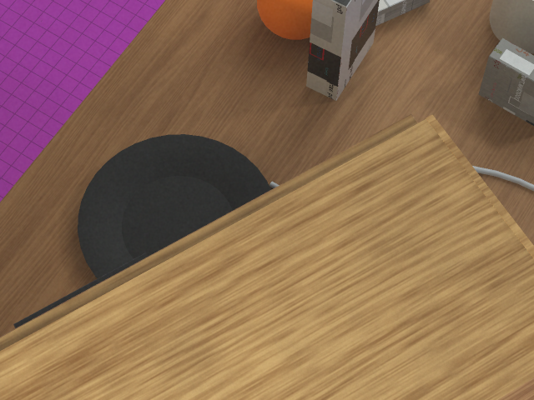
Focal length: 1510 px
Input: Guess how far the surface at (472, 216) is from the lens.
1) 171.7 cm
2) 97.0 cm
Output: 2) 97.0 cm
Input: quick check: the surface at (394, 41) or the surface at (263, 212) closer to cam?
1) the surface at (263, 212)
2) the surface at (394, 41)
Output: 1) the surface at (263, 212)
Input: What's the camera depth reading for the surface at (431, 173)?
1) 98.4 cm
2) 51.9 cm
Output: 1) 98.4 cm
